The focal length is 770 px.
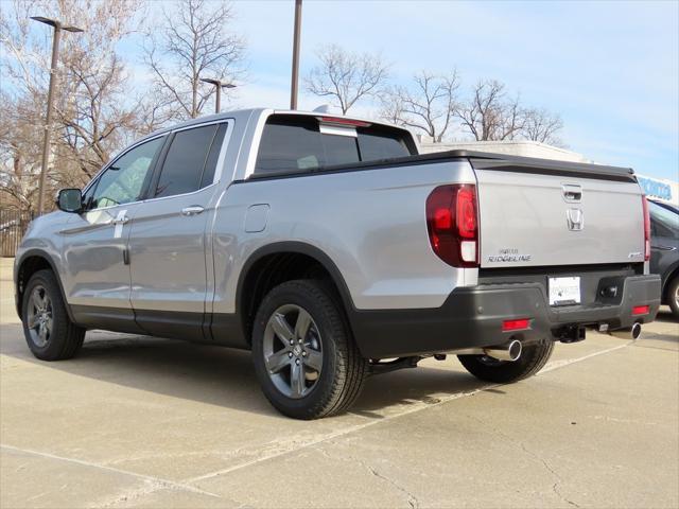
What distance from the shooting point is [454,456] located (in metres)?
4.01

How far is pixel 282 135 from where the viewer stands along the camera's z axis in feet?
18.0

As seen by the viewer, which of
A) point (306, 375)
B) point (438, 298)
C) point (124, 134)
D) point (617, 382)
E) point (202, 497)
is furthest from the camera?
point (124, 134)

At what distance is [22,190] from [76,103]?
458 cm

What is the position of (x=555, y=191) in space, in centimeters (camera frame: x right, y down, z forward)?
(124, -36, 439)

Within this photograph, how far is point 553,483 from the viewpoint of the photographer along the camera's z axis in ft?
12.0

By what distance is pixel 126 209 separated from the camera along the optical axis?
604cm

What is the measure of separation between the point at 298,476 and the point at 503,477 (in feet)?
3.24

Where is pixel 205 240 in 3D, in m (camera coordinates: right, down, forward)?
(-0.91, -0.10, 5.21)

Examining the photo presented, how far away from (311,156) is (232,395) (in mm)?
1815

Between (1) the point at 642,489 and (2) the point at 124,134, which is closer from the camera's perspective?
(1) the point at 642,489

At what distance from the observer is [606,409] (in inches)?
204

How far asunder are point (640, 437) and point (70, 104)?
27585 mm

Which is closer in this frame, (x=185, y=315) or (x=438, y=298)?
(x=438, y=298)

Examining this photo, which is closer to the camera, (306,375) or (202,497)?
(202,497)

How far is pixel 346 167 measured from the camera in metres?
4.44

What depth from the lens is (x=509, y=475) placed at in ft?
12.2

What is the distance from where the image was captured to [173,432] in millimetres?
4422

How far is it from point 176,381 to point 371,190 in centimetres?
264

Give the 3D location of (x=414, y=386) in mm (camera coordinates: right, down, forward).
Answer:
(571, 1009, 5852)

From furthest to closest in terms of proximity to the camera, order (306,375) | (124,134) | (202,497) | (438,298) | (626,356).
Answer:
(124,134) → (626,356) → (306,375) → (438,298) → (202,497)

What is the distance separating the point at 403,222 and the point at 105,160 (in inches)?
1044

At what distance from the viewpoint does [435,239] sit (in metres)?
3.98
